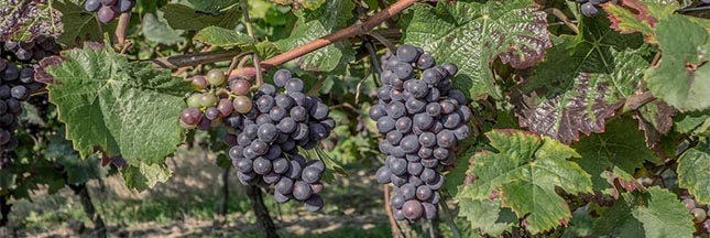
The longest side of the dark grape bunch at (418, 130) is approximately 14.2 centimetres.
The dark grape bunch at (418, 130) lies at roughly 114.0 centimetres from the camera.
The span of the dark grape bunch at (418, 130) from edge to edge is 7.7 centimetres.
